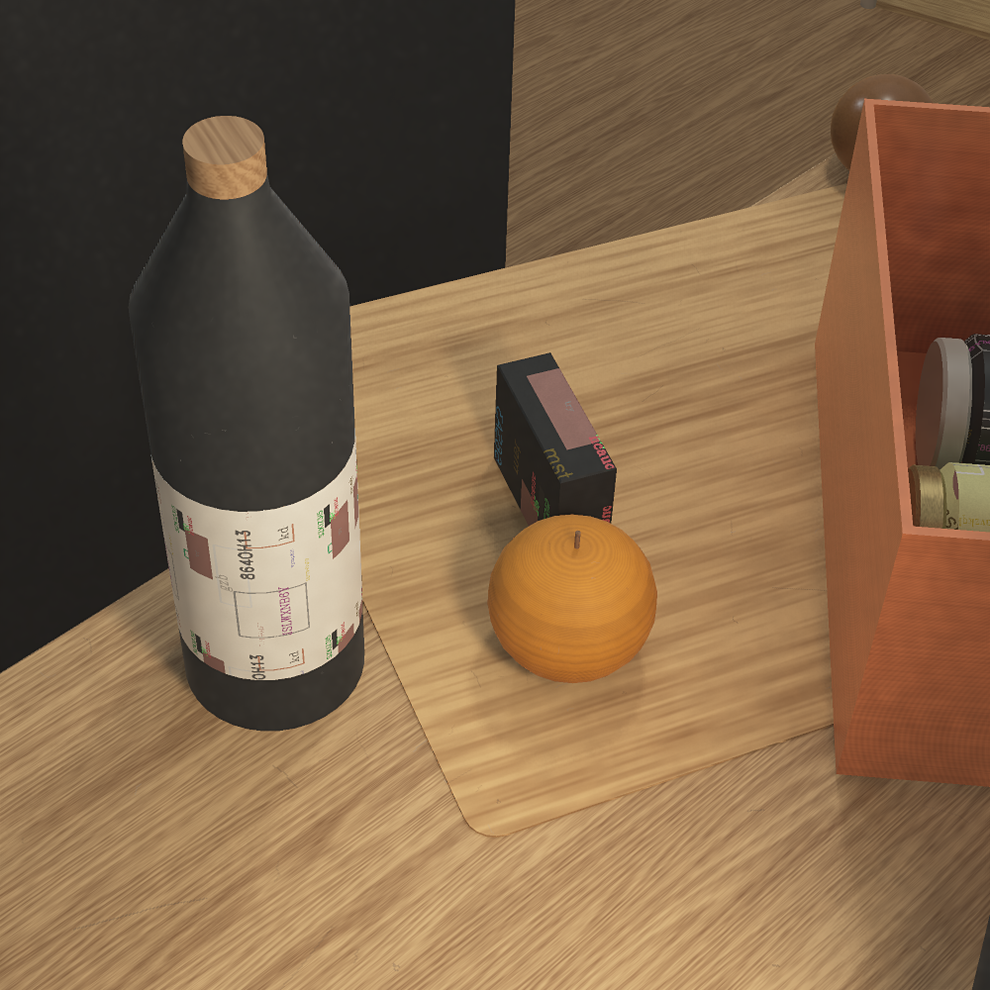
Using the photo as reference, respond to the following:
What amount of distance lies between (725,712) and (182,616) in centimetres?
26.3

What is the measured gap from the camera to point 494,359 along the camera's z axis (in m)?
1.068

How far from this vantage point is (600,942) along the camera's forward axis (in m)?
0.818

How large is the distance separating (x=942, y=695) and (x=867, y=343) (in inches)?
6.75

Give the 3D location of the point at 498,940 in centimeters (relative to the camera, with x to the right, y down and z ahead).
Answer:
(0.2, 19.5, 81.8)

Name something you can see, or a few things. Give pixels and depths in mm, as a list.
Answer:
- box (548, 445): 924 mm

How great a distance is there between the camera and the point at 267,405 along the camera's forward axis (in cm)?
73.5

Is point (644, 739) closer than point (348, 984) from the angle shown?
No

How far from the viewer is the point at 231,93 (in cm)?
129.3

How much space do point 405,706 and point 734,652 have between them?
0.165 meters

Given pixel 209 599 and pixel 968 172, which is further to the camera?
pixel 968 172

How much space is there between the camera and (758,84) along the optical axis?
240.0cm

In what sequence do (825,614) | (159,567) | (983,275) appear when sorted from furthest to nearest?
(159,567) > (983,275) > (825,614)

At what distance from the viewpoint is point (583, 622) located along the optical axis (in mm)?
861

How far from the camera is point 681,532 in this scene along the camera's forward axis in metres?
0.981

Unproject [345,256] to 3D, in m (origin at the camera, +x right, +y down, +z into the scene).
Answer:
(-0.119, -0.189, 1.482)

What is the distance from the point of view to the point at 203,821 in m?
0.855

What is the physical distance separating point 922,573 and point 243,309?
0.297 m
